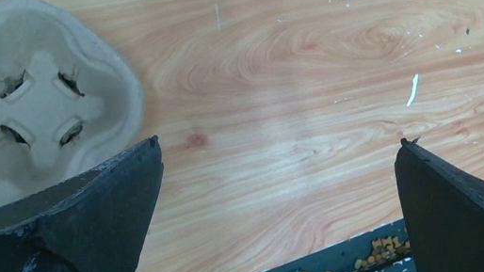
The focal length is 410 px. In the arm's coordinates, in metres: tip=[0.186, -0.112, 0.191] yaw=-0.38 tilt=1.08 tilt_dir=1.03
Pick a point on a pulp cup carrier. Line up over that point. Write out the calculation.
Pulp cup carrier: at (17, 96)
Where the gripper would land: (211, 157)
Offset right in the picture ≈ -0.128 m
Offset up in the picture ≈ 0.034 m
Picture right, in the arm's axes = (cos(yaw), sin(yaw)) = (cos(-0.38), sin(-0.38)) = (0.929, -0.371)
Picture up, in the arm's axes = (-sin(yaw), cos(yaw)) = (0.371, 0.929)
Move = offset right × picture right + offset up × picture up = -0.128 × (0.929, -0.371) + 0.034 × (0.371, 0.929) = (-0.106, 0.079) m
Goal = tip + move = (0.186, -0.112) + (-0.106, 0.079) = (0.080, -0.033) m
Distance to move = √((-0.106)² + 0.079²) = 0.132 m
Lined up to begin with (within 0.02 m)? 0.132 ≥ 0.02, so no
